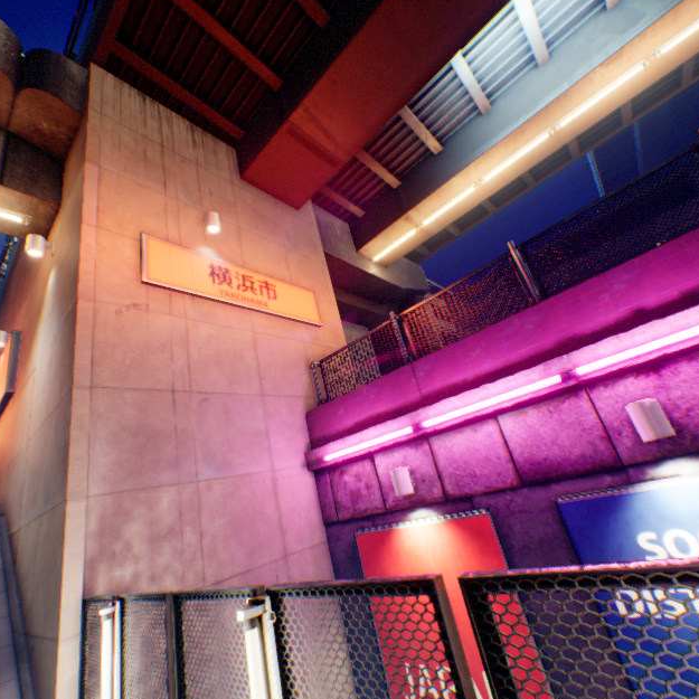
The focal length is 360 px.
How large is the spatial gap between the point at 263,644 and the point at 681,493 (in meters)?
4.41

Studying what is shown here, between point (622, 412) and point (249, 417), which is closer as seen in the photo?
point (622, 412)

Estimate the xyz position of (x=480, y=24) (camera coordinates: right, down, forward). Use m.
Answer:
(2.84, -7.09, 7.81)

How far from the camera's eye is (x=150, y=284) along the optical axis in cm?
656

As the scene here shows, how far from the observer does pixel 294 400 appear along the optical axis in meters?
8.03

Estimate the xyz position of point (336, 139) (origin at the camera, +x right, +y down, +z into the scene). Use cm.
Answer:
(-37, -560, 952)

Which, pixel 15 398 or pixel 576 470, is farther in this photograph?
pixel 15 398

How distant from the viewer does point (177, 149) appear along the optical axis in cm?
861

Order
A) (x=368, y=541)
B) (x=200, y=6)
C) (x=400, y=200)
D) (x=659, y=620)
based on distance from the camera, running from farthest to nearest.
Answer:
1. (x=400, y=200)
2. (x=200, y=6)
3. (x=368, y=541)
4. (x=659, y=620)

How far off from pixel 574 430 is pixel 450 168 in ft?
33.2

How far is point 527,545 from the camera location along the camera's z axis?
484cm

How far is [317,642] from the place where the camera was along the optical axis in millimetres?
6112

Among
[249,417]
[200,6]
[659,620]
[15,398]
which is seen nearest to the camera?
[659,620]

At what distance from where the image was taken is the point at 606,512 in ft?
13.9

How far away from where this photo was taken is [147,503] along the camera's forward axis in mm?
5126

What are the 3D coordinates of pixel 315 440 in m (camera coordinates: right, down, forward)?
(-0.73, 1.96, 7.74)

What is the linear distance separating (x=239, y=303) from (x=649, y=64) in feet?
41.1

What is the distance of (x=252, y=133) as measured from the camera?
9.88 m

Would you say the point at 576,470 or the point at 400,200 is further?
the point at 400,200

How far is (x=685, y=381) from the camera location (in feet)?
13.2

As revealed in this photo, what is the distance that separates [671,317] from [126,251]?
8.22 m

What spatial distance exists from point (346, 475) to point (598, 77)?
40.1 ft

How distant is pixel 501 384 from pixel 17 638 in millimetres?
7189
